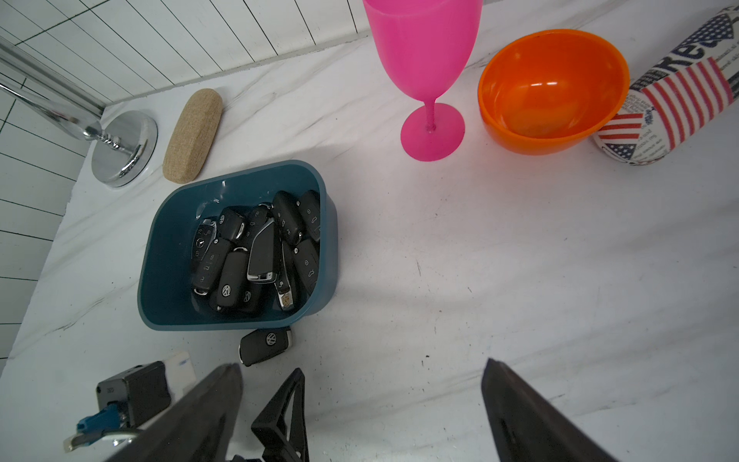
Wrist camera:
Say whether point column 473, row 251 sits closer to the lens than point column 69, row 241 does. Yes.
what's the gap in depth from point column 318, row 380 to point column 376, row 149
Give it in cm. 6.1
please estimate depth for point column 380, row 104
Give it in cm. 35.7
Say the depth of point column 397, row 353. Give it in cm. 26.0
How distant is point column 473, row 251 from point column 376, row 149 in cm? 16.9
